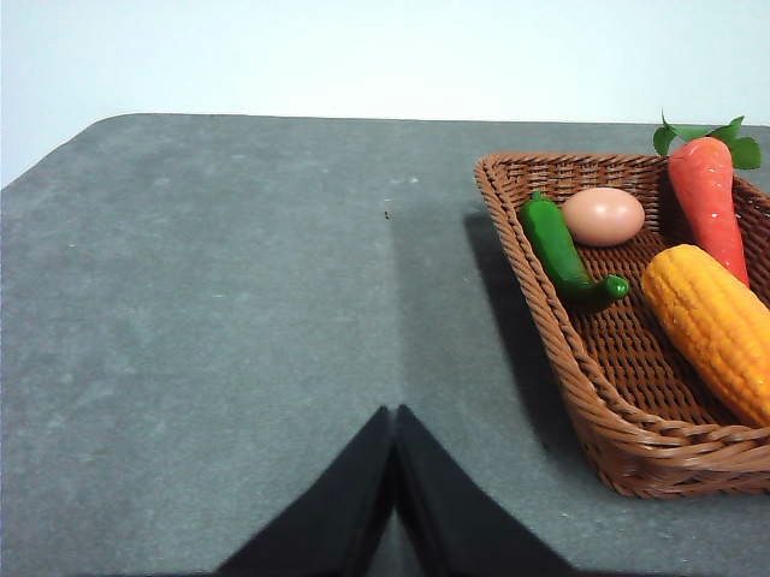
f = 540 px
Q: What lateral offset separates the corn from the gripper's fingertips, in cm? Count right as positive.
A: 15.8
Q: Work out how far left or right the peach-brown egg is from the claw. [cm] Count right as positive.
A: 14.9
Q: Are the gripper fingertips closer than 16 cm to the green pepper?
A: no
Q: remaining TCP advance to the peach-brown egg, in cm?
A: 28.3
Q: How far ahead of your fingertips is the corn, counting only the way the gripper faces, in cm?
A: 14.5
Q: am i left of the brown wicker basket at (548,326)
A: yes
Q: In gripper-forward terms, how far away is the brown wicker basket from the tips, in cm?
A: 12.3
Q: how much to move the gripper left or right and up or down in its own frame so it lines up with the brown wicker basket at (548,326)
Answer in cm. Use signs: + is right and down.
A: 6.9, 3.2
